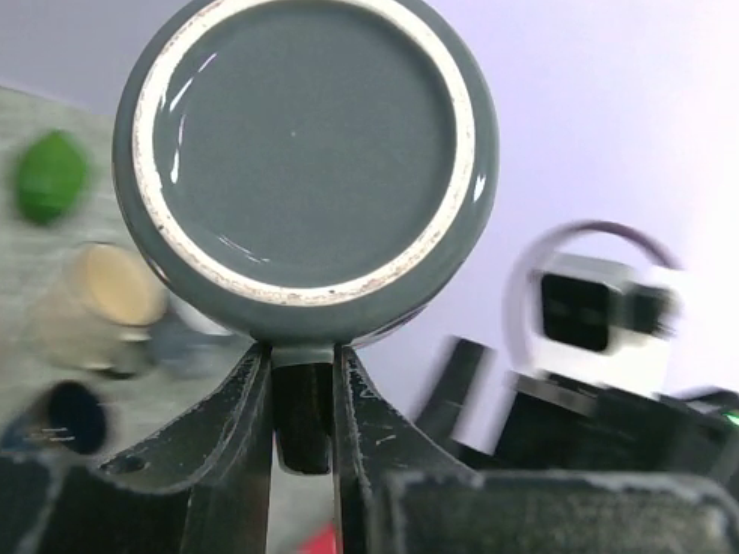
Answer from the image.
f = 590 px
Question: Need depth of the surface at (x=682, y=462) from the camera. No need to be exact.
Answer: About 24 cm.

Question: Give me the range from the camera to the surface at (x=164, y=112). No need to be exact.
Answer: The camera is 11 cm from the surface at (x=164, y=112).

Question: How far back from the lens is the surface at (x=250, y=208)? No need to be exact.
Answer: Looks like 11 cm.

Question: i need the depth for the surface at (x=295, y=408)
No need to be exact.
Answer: Somewhere near 10 cm.

